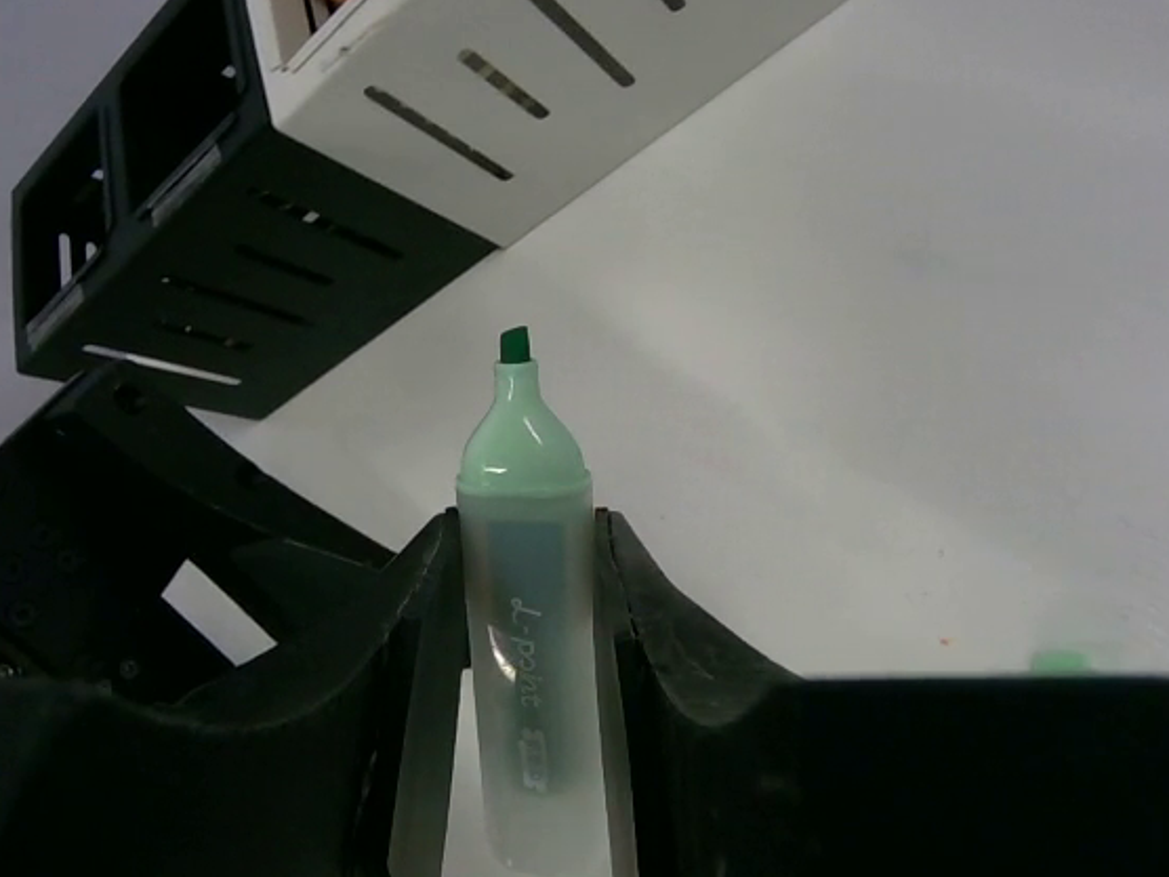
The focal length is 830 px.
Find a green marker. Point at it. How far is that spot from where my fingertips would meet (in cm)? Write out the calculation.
Where the fingertips would meet: pixel (532, 532), depth ≈ 14.9 cm
Green marker: pixel (522, 465), depth ≈ 14.1 cm
Forward = object depth - fingertip depth = 14.1 - 14.9 = -0.8 cm
Right of the fingertips ≈ -0.1 cm
Down from the fingertips ≈ -1.2 cm
Straight-line distance = √(forward² + right² + down²) = √((-0.8)² + (-0.1)² + (-1.2)²) = 1.4 cm
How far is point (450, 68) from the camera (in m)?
0.284
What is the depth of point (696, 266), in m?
0.326
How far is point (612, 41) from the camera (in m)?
0.294
